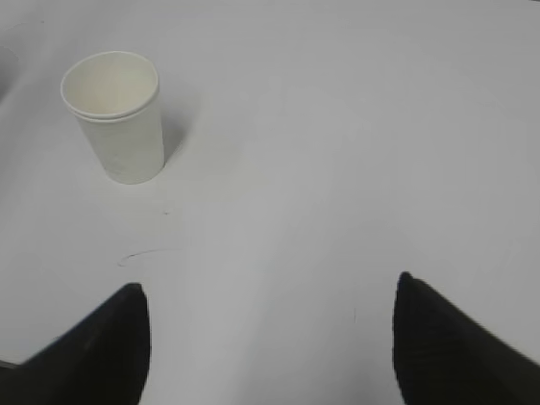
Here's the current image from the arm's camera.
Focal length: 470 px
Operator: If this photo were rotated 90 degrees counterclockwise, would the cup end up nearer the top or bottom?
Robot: Bottom.
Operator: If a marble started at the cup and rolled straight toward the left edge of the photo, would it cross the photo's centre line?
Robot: No.
